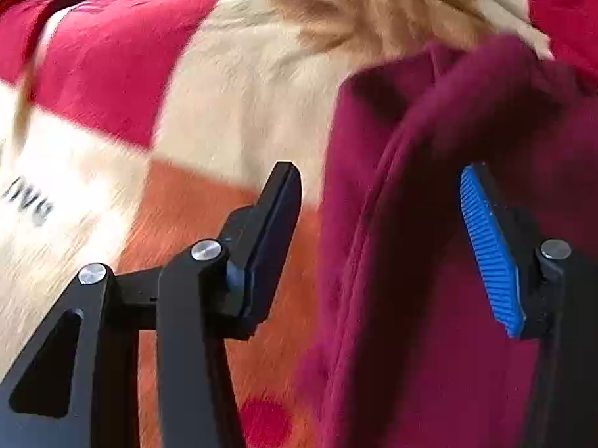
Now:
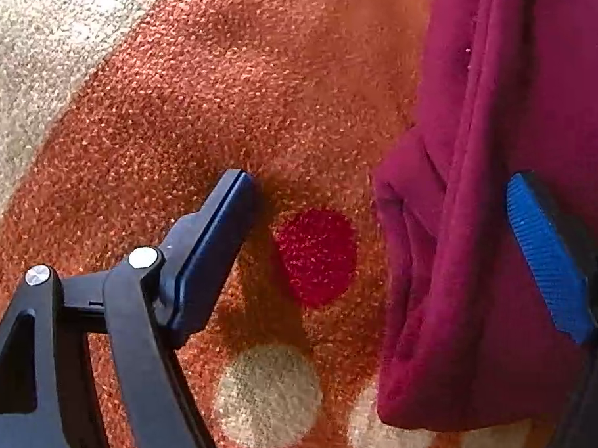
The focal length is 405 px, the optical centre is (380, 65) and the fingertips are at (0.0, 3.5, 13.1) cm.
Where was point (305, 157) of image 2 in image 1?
[242, 363]
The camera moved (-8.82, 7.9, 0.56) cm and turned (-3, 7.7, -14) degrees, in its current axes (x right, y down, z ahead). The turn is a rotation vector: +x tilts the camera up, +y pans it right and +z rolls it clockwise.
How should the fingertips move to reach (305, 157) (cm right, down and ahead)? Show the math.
Match in image 1: (242, 363)
Lens distortion: too large to triangulate
Estimated depth: about 12.8 cm
Right of the camera: about -2.5 cm
Down from the camera: about 3.0 cm
From the fingertips = (right, down, depth) - fingertips = (-2.5, 3.0, 12.8) - (0.0, 3.5, 13.1) = (-2.5, -0.5, -0.3) cm
Between the fingers? maybe
